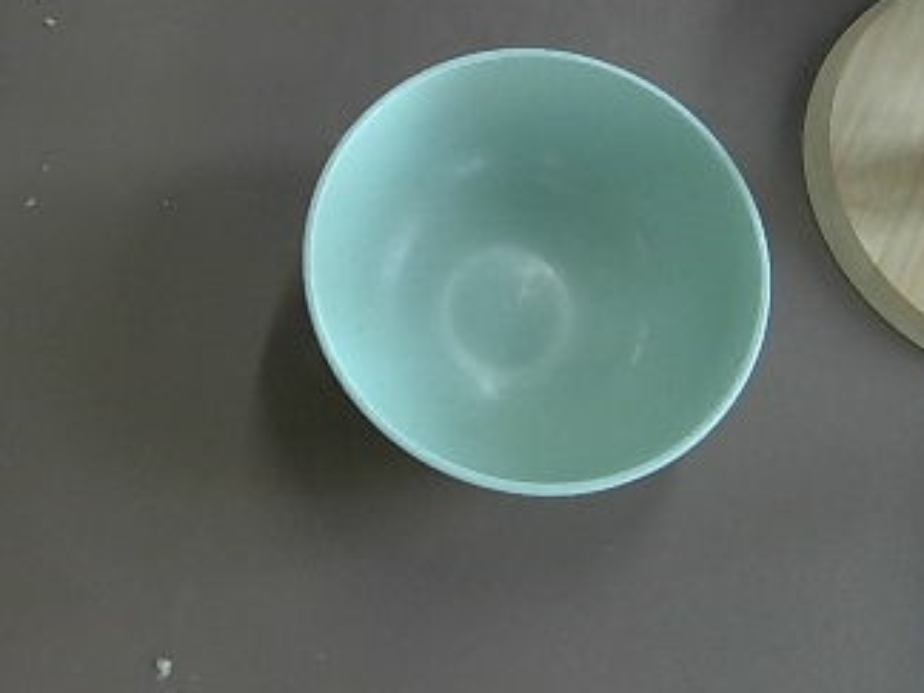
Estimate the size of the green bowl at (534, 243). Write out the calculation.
True span ≈ 13.4 cm
Edge pixels: (303, 270), (768, 270)
Apparent span = 768 − 303 = 465 px
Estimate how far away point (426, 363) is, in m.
0.41
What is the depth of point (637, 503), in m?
0.41
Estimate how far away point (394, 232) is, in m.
0.42
